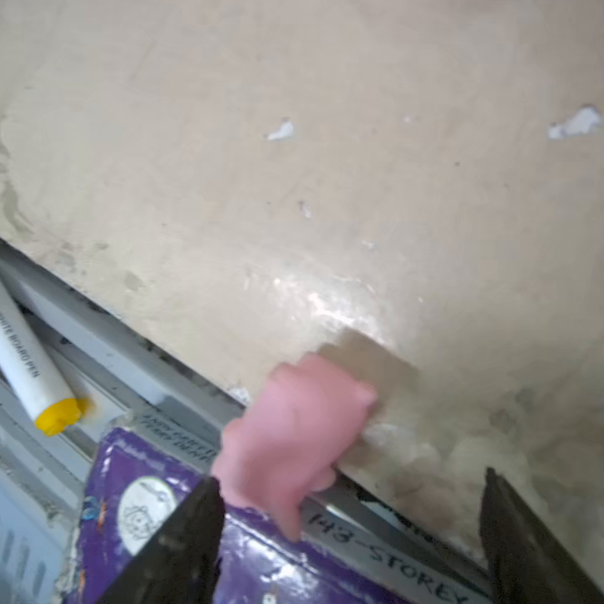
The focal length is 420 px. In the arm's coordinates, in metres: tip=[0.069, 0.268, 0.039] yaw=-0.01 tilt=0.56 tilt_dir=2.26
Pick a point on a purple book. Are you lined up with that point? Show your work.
Purple book: pixel (280, 577)
Going straight down, the gripper lands at: (386, 448)
Gap right in the image ≈ -0.025 m
Gap up in the image ≈ -0.029 m
Image right, in the arm's axes = (cos(yaw), sin(yaw)) = (cos(-0.01), sin(-0.01)) = (1.000, -0.010)
Image up, in the arm's axes = (-sin(yaw), cos(yaw)) = (0.010, 1.000)
Move = gap right × image right + gap up × image up = -0.025 × (1.000, -0.010) + (-0.029) × (0.010, 1.000) = (-0.025, -0.029) m
Target = tip + move = (0.069, 0.268) + (-0.025, -0.029) = (0.044, 0.239) m
Distance to move = √((-0.025)² + (-0.029)²) = 0.038 m
Lined up (within 0.02 m)? 0.038 ≥ 0.02, so no
